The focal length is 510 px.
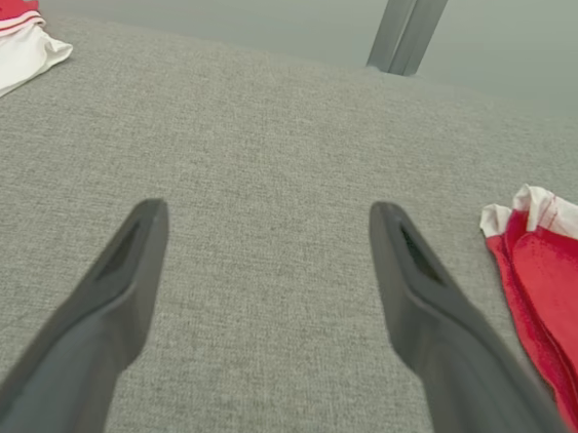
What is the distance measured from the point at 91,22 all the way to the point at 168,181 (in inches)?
8.24

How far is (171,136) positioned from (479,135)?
210 mm

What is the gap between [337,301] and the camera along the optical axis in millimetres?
212

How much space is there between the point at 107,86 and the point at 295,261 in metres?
0.164

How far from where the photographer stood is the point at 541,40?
0.695 m

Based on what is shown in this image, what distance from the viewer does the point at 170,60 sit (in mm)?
338

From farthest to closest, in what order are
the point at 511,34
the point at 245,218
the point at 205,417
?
1. the point at 511,34
2. the point at 245,218
3. the point at 205,417

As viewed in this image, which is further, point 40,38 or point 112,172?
point 40,38

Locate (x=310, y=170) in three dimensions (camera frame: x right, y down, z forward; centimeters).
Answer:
(1.1, -2.5, 27.0)

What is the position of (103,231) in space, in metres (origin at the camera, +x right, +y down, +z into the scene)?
(-0.080, 0.006, 0.210)

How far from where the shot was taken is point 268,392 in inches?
7.04

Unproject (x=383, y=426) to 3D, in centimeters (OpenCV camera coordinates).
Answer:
(3.2, 7.3, 18.0)

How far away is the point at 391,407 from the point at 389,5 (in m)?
0.595

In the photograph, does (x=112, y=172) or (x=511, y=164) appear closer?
(x=112, y=172)

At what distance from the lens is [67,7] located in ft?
2.105

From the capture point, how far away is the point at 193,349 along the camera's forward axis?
183 millimetres

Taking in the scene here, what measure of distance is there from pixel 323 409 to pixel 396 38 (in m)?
0.615

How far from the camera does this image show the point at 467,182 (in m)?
0.297

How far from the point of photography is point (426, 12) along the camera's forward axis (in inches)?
26.26

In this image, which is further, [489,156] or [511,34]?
[511,34]

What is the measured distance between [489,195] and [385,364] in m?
0.140

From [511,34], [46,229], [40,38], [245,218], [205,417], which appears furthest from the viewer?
[511,34]

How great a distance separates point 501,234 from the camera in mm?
257
